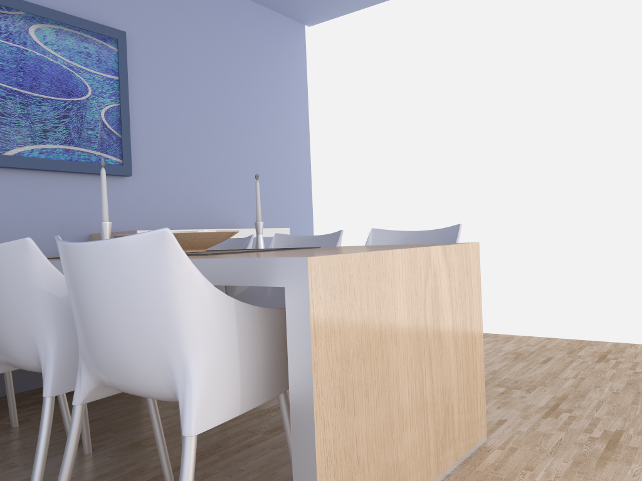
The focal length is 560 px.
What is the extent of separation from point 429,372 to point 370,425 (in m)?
0.34

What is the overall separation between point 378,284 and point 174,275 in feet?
1.79

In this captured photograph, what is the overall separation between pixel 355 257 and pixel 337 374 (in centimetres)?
28

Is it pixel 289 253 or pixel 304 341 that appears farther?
pixel 289 253

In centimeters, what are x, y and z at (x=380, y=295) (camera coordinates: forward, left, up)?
(144, -15, -14)

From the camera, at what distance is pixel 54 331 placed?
4.94ft

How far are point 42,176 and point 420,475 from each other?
8.49 feet

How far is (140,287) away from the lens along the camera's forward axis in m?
1.15

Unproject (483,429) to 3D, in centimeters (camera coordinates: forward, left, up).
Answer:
(199, -58, -68)

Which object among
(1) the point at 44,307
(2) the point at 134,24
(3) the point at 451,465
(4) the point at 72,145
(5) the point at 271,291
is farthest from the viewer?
(2) the point at 134,24

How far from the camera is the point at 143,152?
3628 millimetres

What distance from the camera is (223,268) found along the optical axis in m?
1.37

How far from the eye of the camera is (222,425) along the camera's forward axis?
2.29 meters

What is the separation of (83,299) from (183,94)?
2942 millimetres

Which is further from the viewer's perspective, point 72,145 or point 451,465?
point 72,145

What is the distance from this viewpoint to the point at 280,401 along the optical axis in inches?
54.9

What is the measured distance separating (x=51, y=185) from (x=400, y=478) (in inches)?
101

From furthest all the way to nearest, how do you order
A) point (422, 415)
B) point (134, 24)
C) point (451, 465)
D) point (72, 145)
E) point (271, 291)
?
1. point (134, 24)
2. point (72, 145)
3. point (271, 291)
4. point (451, 465)
5. point (422, 415)

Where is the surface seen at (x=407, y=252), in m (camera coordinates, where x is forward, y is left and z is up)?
(1.57, -0.25, -0.03)

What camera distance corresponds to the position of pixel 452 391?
178 centimetres

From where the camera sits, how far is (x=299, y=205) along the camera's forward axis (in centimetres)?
490

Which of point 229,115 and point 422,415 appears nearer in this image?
point 422,415

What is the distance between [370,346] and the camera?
4.59 feet
